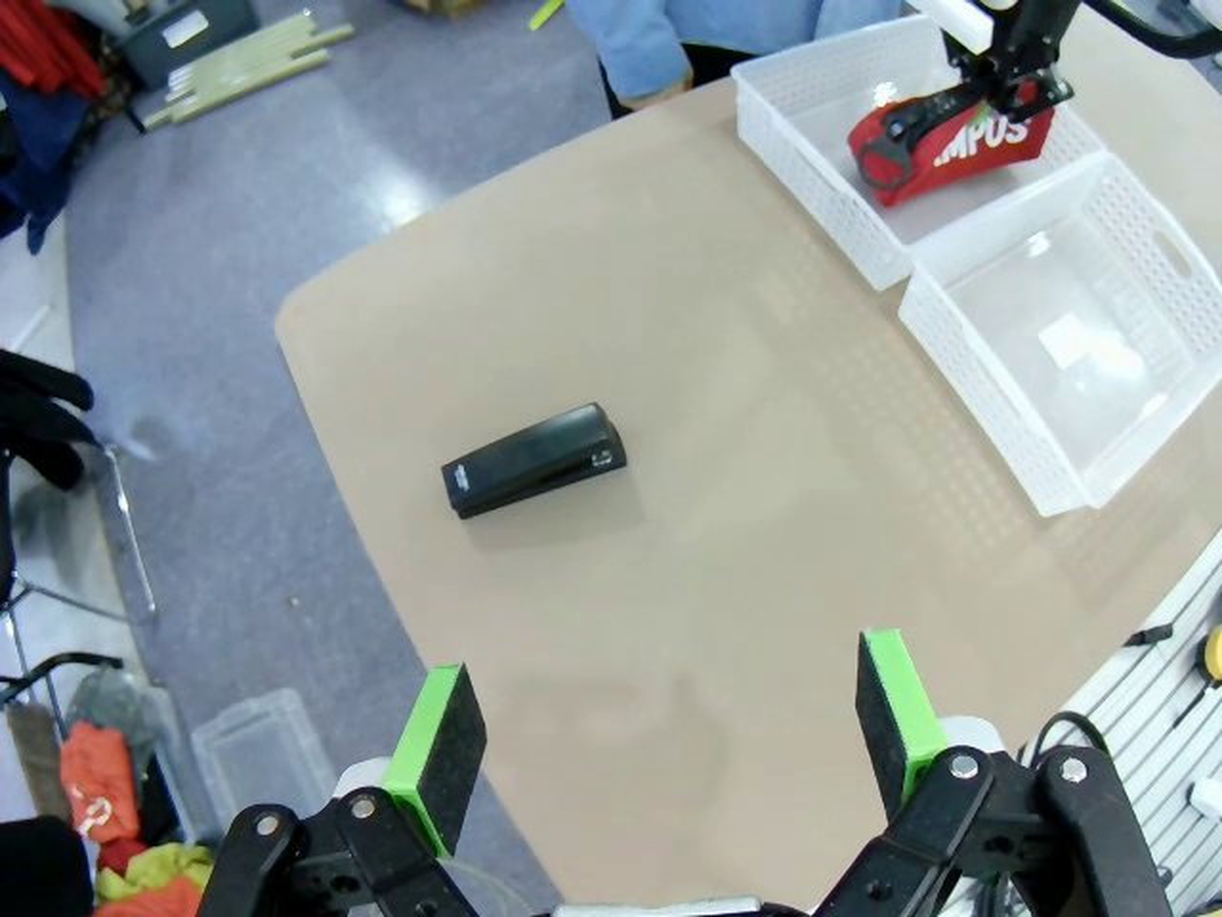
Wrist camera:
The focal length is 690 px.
To line the stapler up horizontally with the pouch in the image, which way should it slide, right or left?
Right
If you sort the pouch and the stapler by negative x ascending, which is at index 0, the pouch or the stapler?
The pouch
If paint floods the photo upward from the bottom, does the pouch stay clear of it longer than the stapler?
Yes
